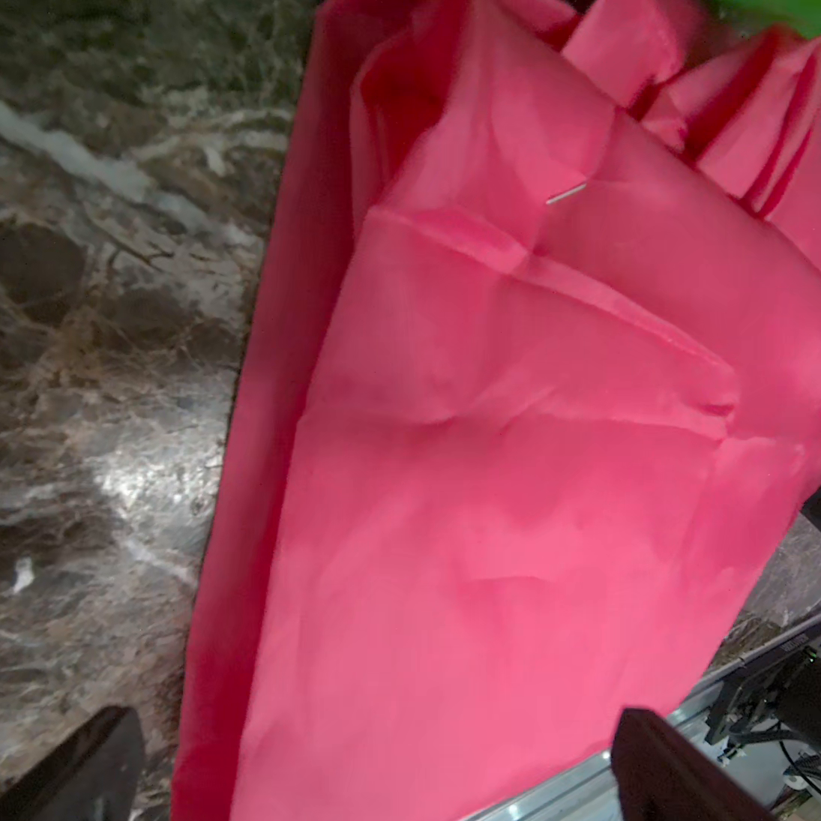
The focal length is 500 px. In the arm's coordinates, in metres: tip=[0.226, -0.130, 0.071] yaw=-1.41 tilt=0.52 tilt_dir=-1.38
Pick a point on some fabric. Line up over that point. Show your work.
Fabric: pixel (573, 361)
Where the gripper would land: (307, 612)
Error right in the picture ~ 0.076 m
Error up in the picture ~ 0.048 m
Picture right, in the arm's axes = (cos(yaw), sin(yaw)) = (cos(-1.41), sin(-1.41)) = (0.160, -0.987)
Picture up, in the arm's axes = (-sin(yaw), cos(yaw)) = (0.987, 0.160)
Move = error right * picture right + error up * picture up = 0.076 * (0.160, -0.987) + 0.048 * (0.987, 0.160) = (0.060, -0.067) m
New position = tip + move = (0.226, -0.130) + (0.060, -0.067) = (0.286, -0.197) m
Length of the move = sqrt(0.060**2 + (-0.067)**2) = 0.090 m
Lined up to begin with (within 0.02 m)? 0.090 >= 0.02, so no
